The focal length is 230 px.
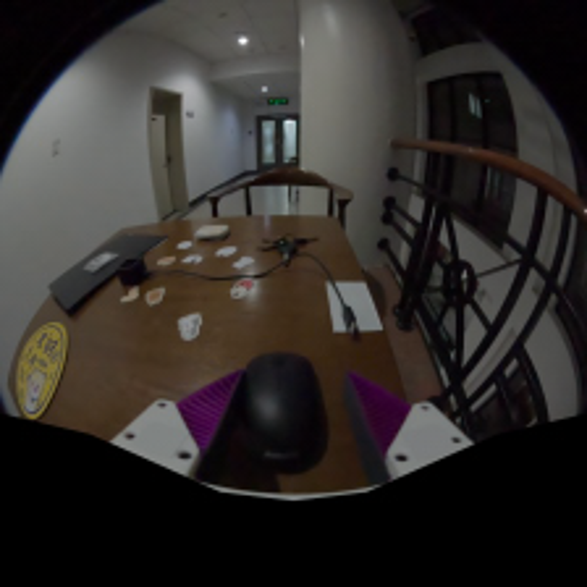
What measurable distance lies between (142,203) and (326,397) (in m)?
3.006

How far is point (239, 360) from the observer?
0.725 feet

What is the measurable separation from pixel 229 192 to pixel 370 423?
1.116 meters

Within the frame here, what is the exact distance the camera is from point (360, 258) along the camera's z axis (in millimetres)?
1547

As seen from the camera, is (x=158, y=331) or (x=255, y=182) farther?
(x=255, y=182)

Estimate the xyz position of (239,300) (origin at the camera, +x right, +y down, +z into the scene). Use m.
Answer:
(-0.072, 0.010, 0.301)

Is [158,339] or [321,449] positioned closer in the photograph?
[321,449]

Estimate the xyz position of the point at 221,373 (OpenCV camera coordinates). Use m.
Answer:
(-0.071, 0.079, 0.207)

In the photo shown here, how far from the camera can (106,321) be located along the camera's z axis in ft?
0.830

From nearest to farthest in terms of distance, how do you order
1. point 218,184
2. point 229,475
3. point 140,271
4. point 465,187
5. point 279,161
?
1. point 229,475
2. point 140,271
3. point 465,187
4. point 218,184
5. point 279,161

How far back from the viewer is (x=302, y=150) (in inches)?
56.71

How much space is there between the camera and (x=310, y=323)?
0.267m

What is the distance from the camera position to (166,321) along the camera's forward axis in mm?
263

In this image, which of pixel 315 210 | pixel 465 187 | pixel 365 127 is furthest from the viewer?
pixel 465 187

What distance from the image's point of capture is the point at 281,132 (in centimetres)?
544.1

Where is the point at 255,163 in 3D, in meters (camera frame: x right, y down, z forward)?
(-1.148, -3.855, 6.030)

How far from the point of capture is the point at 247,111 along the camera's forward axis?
498.9cm

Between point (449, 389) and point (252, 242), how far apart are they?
0.786m

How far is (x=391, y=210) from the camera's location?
129.8cm

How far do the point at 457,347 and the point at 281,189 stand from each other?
15.431ft

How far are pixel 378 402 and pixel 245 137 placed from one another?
726.7 centimetres

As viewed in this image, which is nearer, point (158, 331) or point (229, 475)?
point (229, 475)

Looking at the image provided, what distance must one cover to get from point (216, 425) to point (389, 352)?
0.195 meters
